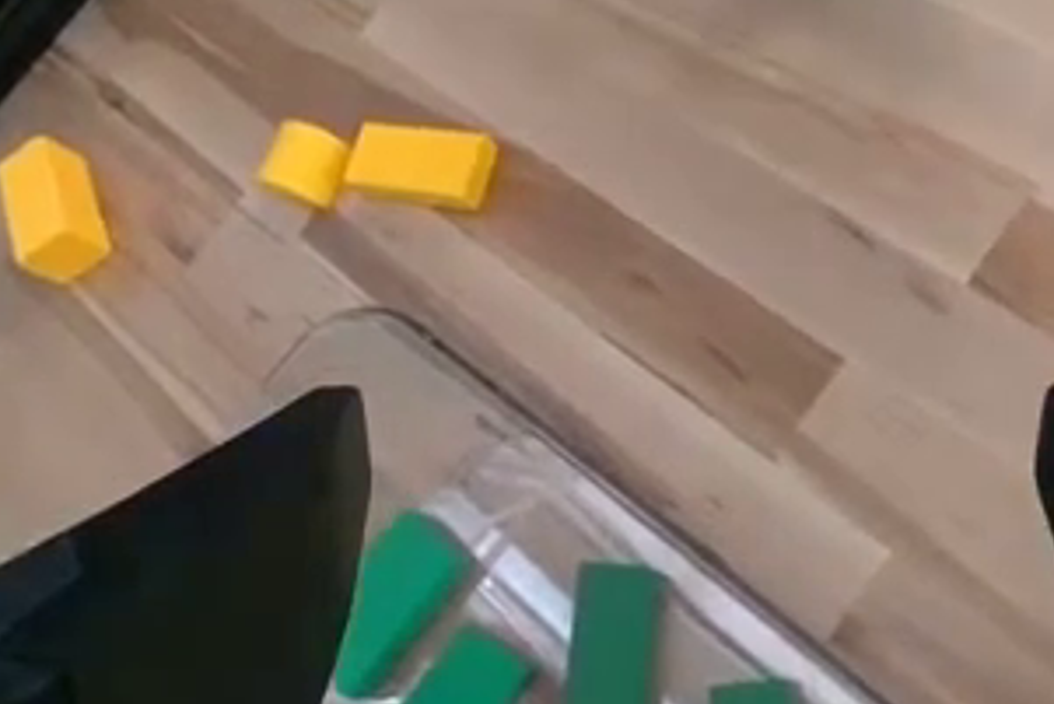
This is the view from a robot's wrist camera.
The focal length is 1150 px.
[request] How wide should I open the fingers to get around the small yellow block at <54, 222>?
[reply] I'd put it at 4.0 centimetres.
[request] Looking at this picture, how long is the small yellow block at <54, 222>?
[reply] I'd say 7.2 centimetres.
